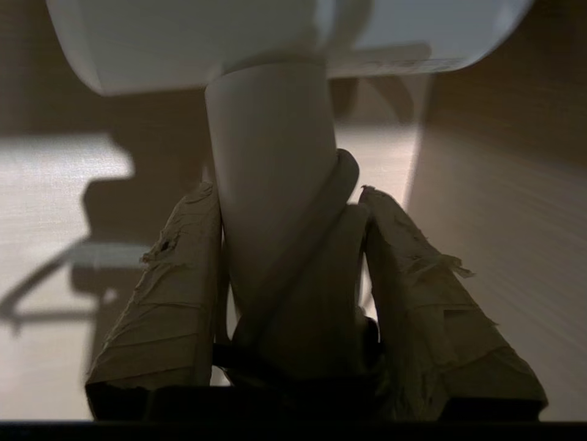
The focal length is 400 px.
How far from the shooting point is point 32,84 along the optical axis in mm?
129

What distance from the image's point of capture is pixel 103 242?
15.8cm

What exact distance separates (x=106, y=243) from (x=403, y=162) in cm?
15.3

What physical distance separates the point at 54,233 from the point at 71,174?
0.026m

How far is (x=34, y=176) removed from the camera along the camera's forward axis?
5.36 inches

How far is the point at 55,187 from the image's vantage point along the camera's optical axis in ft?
0.460

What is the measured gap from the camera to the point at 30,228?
144 mm

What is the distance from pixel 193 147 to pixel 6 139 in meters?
0.066

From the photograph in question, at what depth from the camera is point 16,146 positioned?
0.130m

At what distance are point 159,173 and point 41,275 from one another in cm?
6.6

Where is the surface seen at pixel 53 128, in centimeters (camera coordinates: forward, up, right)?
(13.4, 3.3, -8.7)

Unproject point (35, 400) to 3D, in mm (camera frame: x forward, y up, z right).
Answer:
(172, -84, -121)

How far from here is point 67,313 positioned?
16.2 cm

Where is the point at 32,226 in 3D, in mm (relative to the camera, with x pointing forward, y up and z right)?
(144, -2, -102)

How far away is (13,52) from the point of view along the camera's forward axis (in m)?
0.123

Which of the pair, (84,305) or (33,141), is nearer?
(33,141)

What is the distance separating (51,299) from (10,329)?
0.073 feet

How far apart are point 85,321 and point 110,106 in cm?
9.5

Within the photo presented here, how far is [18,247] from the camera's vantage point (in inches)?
5.67
